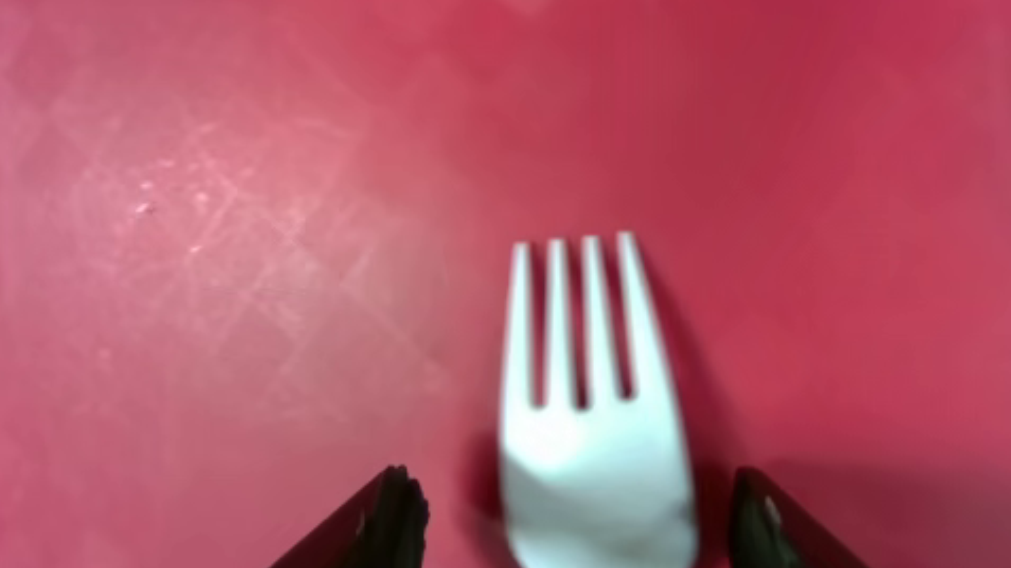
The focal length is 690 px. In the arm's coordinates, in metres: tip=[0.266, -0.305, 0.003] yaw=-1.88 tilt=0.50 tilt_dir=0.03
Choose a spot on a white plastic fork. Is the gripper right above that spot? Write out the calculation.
White plastic fork: pixel (596, 477)
Spot straight below the gripper: (570, 505)
Offset right in the image: about 0.004 m
Offset up in the image: about 0.004 m
Image right, in the arm's axes = (cos(yaw), sin(yaw)) = (cos(-1.88), sin(-1.88)) = (-0.304, -0.953)
Image up, in the arm's axes = (-sin(yaw), cos(yaw)) = (0.953, -0.304)
Move = offset right * image right + offset up * image up = 0.004 * (-0.304, -0.953) + 0.004 * (0.953, -0.304) = (0.003, -0.005) m
New position = tip + move = (0.266, -0.305) + (0.003, -0.005) = (0.269, -0.310) m
Length of the move = sqrt(0.003^2 + (-0.005)^2) = 0.006 m
Lined up (within 0.02 m)? 0.006 < 0.02, so yes
